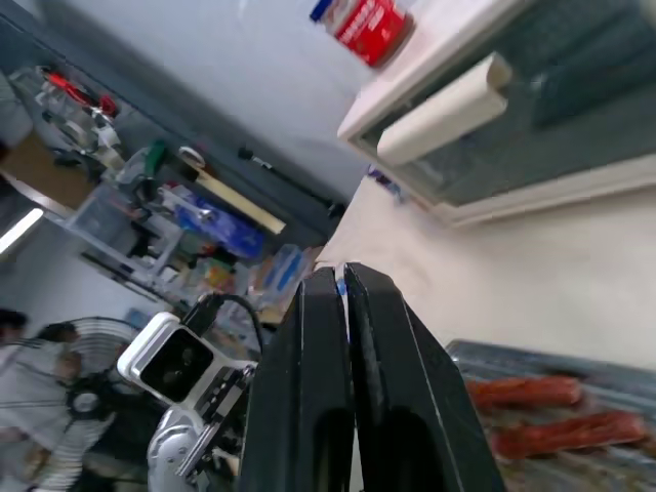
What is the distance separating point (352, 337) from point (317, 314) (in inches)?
0.41

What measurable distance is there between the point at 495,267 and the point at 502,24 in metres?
0.235

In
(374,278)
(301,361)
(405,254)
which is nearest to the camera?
(301,361)

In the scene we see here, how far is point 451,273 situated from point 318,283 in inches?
16.16

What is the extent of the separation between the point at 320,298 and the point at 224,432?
25.2cm

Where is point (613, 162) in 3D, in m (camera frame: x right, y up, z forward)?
(0.208, 0.059, 0.286)

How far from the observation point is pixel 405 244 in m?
0.595

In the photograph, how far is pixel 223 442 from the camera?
290 mm

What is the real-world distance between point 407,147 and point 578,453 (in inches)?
9.43

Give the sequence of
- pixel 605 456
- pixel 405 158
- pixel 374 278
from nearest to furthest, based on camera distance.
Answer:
pixel 374 278
pixel 605 456
pixel 405 158

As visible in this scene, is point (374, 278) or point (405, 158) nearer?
point (374, 278)

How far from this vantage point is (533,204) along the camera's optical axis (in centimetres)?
36.3

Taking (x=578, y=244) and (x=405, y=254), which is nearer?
(x=578, y=244)

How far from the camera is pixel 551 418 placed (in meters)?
0.266

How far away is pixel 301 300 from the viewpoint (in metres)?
0.076

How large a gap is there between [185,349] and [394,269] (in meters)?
0.374

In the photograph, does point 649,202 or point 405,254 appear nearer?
point 649,202

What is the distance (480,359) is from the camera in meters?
0.349

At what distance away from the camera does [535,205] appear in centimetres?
36.2

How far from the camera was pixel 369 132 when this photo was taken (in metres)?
0.404

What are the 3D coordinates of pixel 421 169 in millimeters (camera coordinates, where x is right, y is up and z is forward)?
(104, 80, 426)

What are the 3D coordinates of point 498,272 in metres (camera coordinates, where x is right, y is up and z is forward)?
(0.173, -0.026, 0.397)

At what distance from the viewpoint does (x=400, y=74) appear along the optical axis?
319 mm
